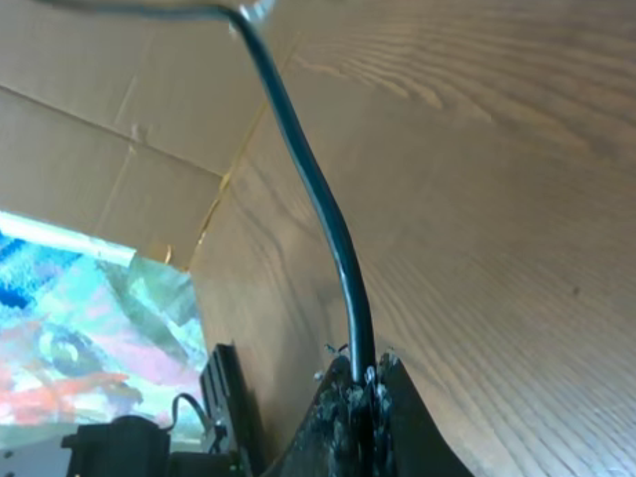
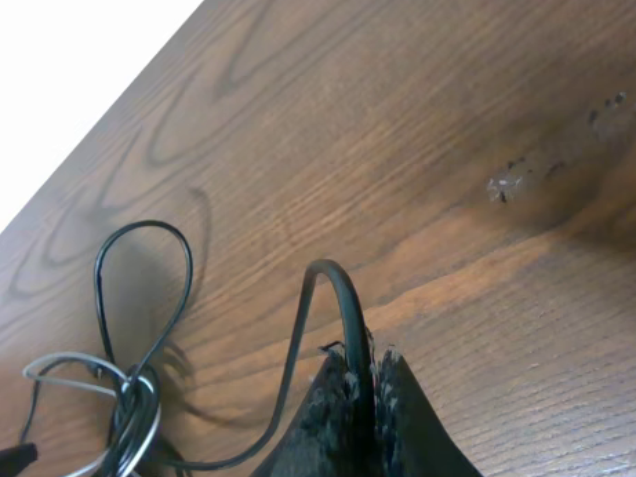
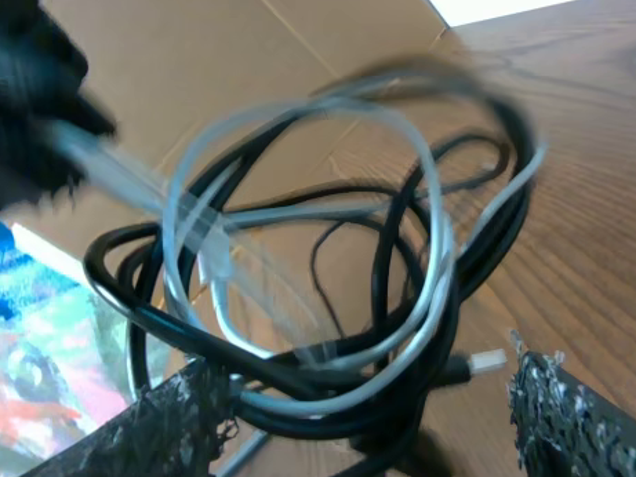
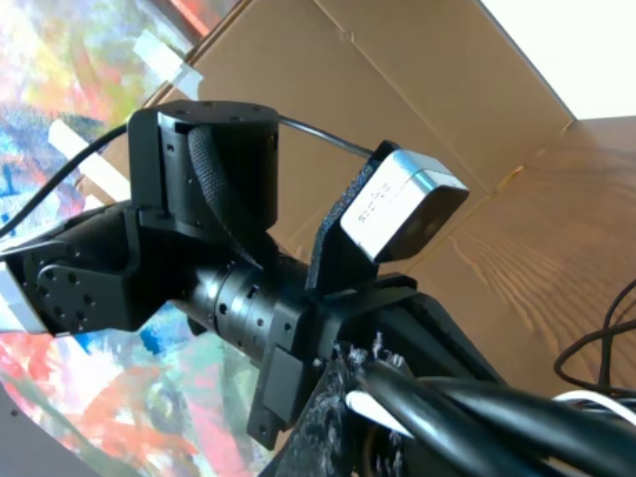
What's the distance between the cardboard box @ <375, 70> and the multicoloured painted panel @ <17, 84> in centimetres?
Best guess: 70.0 centimetres.

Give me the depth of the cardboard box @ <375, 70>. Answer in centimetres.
84.3 centimetres or so.

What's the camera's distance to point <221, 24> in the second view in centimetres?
39.0 centimetres.

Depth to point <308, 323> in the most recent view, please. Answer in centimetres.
Maybe 17.0 centimetres.

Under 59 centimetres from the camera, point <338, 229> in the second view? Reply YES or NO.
YES

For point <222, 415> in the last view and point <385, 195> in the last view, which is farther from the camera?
Point <222, 415> in the last view is further.

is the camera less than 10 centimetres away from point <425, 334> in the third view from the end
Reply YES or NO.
NO

